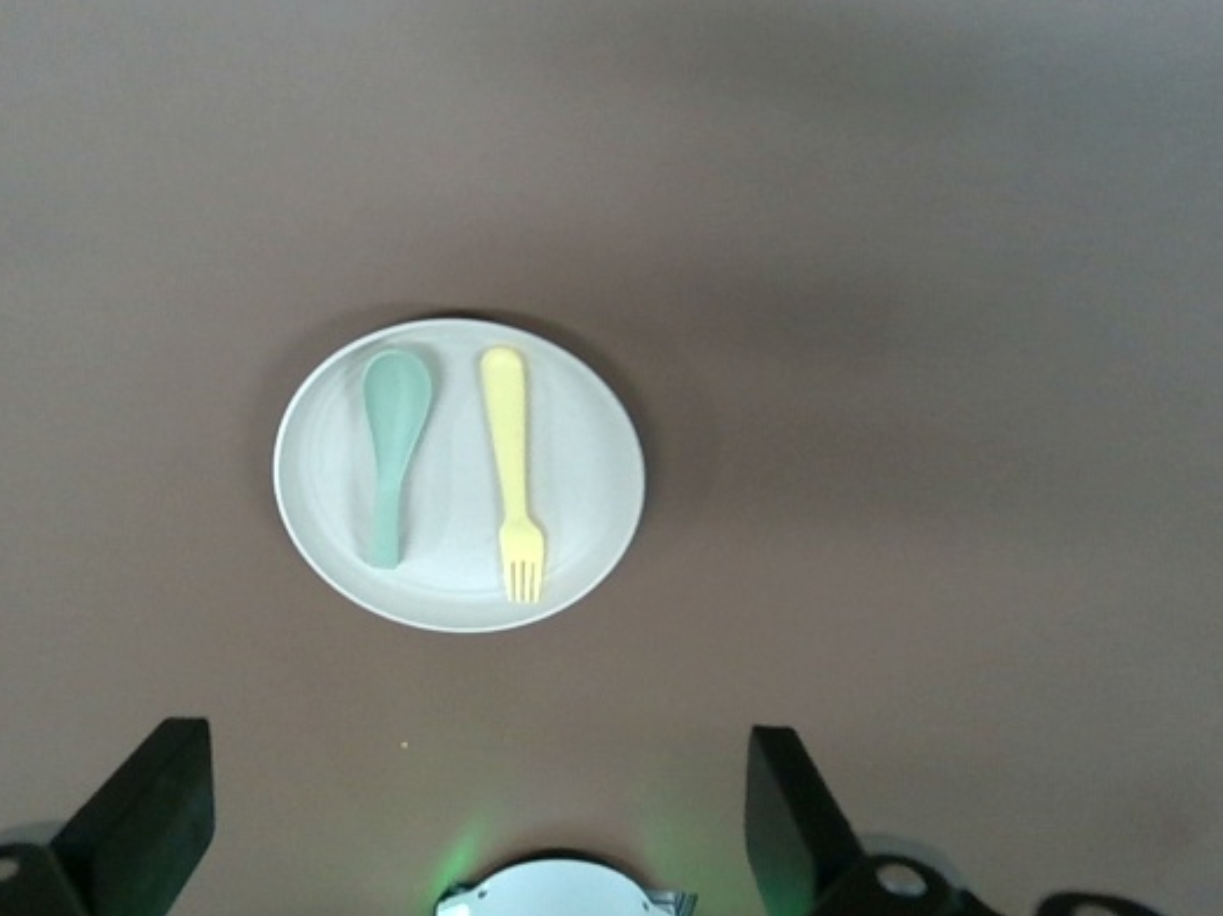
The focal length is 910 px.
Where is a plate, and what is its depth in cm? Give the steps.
Pixel: (586, 472)
Opposite edges: (275, 475), (643, 475)
Size in pixels = 643 − 275 = 368 px
Real size ≈ 20.0 cm
Distance from the camera = focal length × real size / size in pixels = 910 × 20.0 / 368 = 49.5 cm
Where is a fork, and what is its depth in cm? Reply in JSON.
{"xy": [502, 371], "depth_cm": 47.1}
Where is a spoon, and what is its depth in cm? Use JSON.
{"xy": [399, 387], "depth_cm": 47.3}
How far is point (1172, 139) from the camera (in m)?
0.422
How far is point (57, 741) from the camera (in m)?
0.616
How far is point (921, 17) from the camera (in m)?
0.397
